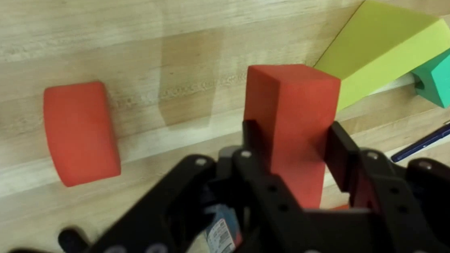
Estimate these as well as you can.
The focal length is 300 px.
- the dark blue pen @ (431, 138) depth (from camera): 426 mm
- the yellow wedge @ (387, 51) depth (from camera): 231 mm
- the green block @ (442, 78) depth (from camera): 308 mm
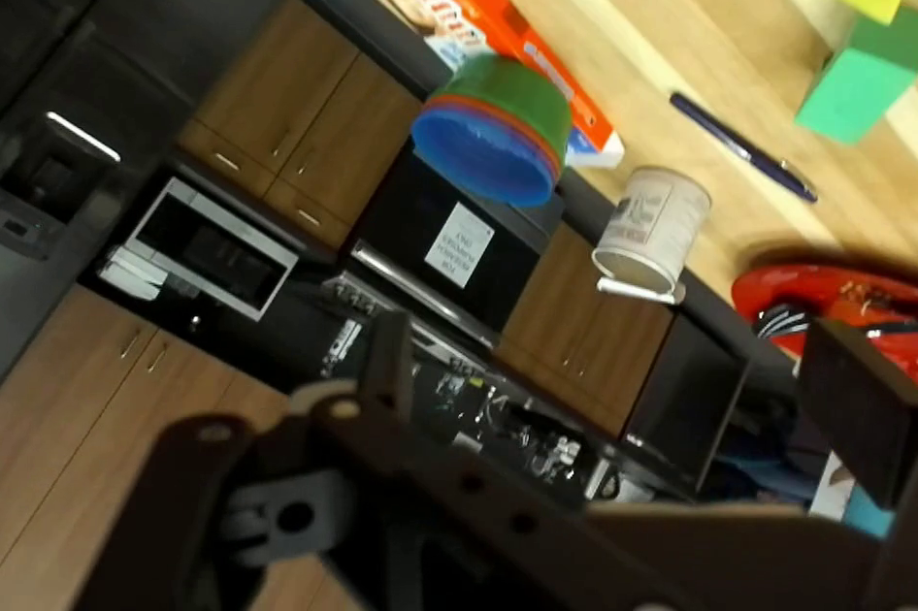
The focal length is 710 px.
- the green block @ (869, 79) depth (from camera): 356 mm
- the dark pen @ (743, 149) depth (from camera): 523 mm
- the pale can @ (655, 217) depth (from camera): 594 mm
